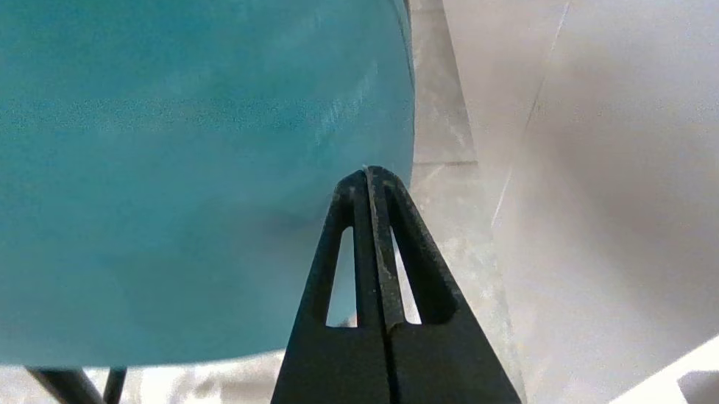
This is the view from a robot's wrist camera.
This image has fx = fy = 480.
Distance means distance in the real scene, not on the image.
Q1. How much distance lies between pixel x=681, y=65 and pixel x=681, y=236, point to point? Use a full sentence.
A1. Taking depth into account, pixel x=681, y=65 and pixel x=681, y=236 are 10.7 cm apart.

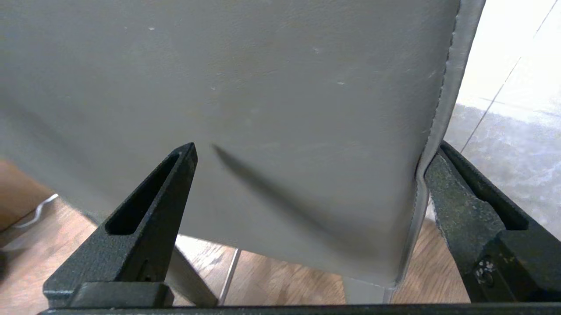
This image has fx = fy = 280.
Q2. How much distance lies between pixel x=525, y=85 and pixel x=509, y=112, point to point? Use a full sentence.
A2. Taking depth into account, pixel x=525, y=85 and pixel x=509, y=112 are 15.2 cm apart.

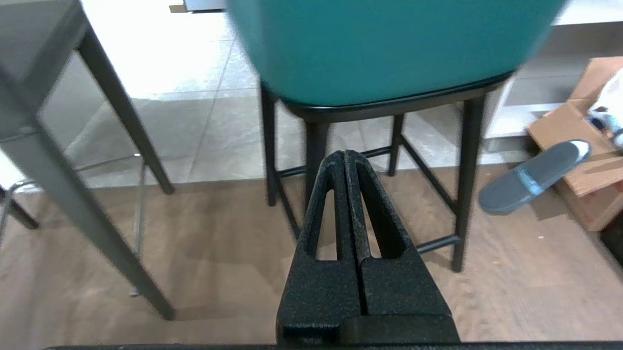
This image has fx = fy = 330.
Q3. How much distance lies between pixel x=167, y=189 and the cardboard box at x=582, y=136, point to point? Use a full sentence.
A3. Taking depth into account, pixel x=167, y=189 and the cardboard box at x=582, y=136 are 118.0 cm apart.

